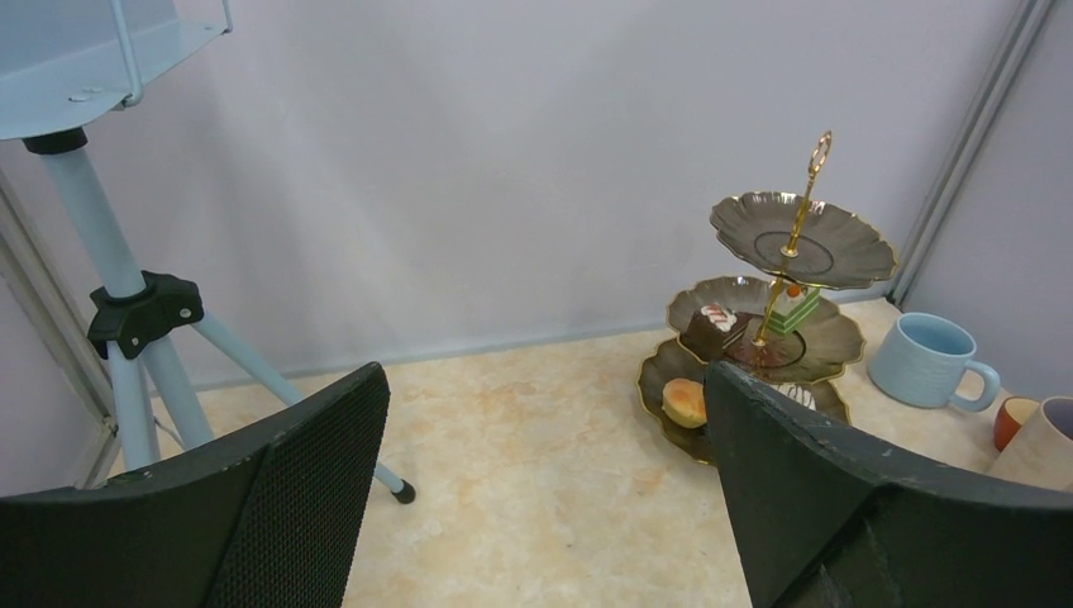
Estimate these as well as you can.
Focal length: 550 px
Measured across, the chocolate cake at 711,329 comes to 5 cm.
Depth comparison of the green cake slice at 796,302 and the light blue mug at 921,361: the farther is the light blue mug.
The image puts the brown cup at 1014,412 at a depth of 63 cm.
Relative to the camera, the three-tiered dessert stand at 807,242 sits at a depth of 55 cm.
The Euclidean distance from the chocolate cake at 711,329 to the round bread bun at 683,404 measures 11 cm.
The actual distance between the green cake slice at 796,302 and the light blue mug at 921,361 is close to 23 cm.
